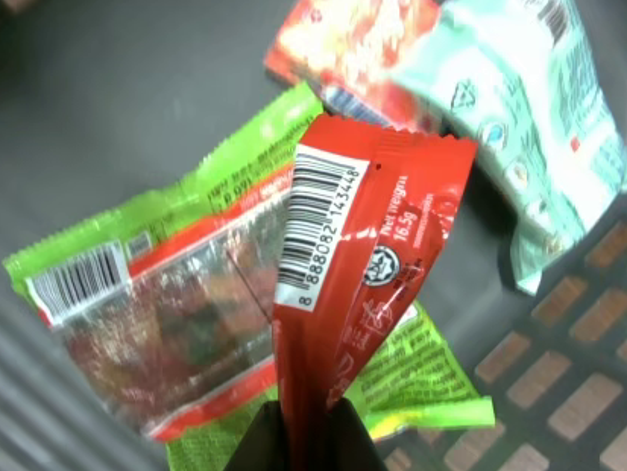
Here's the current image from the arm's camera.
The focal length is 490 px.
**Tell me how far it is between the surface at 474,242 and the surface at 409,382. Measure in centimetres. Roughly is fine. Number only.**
8

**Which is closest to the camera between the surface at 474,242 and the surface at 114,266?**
surface at 114,266

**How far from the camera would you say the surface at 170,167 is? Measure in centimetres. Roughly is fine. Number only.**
21

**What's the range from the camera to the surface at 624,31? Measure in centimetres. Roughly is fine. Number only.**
23

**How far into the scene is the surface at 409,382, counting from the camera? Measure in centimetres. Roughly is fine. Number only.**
19

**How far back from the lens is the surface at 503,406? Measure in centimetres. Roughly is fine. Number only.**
19

